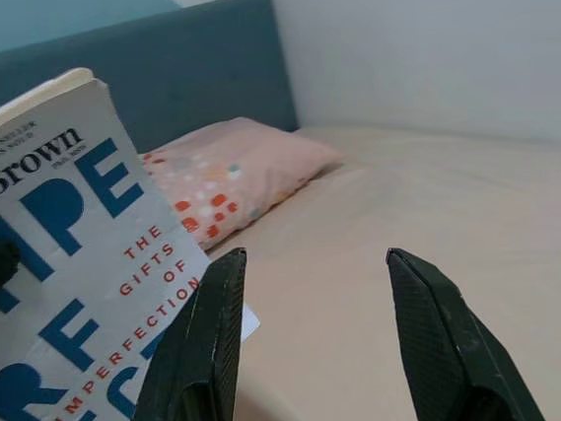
the surface at [65, 242] observed depth: 19 cm
the surface at [78, 262] distance to camera: 20 cm
the surface at [12, 187] distance from lens: 17 cm
viewer distance to the surface at [355, 173]: 99 cm
spatial distance the surface at [35, 133] to the surface at [89, 203]: 4 cm
true distance the surface at [310, 379] to the surface at [65, 242]: 43 cm
the surface at [12, 187] to the surface at [78, 262] dist: 5 cm
